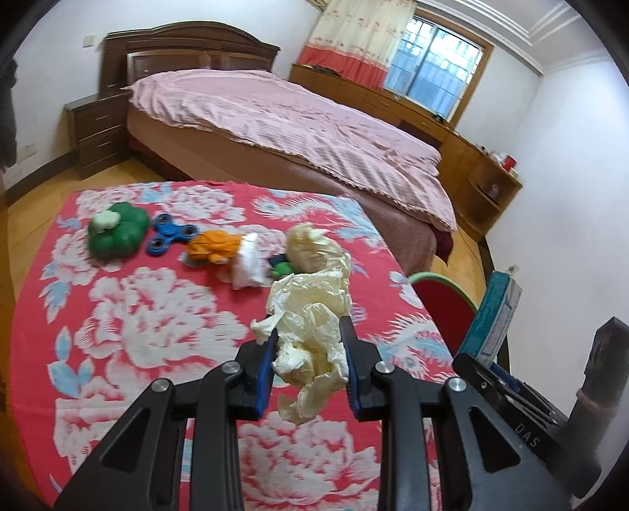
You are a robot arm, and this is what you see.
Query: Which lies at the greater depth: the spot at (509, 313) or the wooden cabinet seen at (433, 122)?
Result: The wooden cabinet seen at (433, 122).
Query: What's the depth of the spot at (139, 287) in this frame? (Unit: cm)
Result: 21.3 cm.
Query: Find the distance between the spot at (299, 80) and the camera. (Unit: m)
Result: 2.677 m.
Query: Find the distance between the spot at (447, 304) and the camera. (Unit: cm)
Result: 44.8 cm.
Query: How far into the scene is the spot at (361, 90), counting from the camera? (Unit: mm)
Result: 2469 mm.
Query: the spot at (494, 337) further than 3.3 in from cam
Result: Yes.
